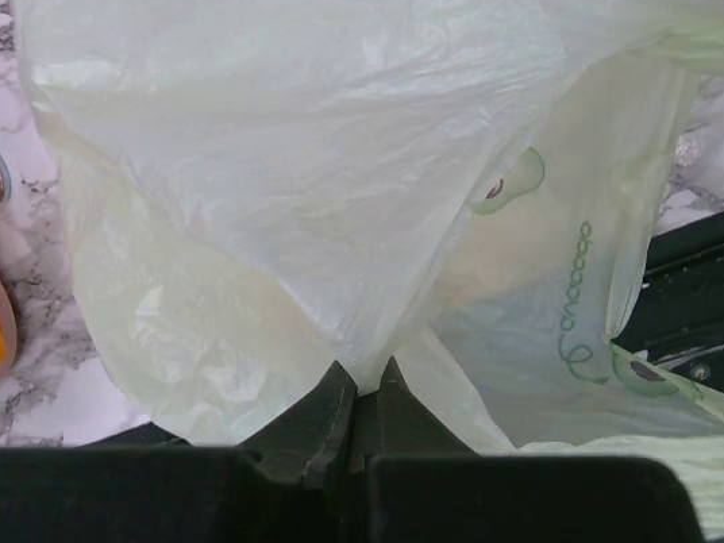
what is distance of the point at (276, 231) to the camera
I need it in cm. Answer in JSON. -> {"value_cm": 29}
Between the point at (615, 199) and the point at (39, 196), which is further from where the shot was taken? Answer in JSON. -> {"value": "point at (39, 196)"}
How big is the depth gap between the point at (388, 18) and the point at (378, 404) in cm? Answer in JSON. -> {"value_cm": 19}
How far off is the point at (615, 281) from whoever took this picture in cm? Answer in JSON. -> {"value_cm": 35}
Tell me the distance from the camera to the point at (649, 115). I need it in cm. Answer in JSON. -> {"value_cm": 31}
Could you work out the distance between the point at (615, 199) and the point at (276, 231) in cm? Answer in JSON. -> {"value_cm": 22}
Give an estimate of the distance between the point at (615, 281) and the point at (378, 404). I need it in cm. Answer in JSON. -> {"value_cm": 30}
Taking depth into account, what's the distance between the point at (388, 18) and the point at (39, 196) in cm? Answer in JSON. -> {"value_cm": 31}
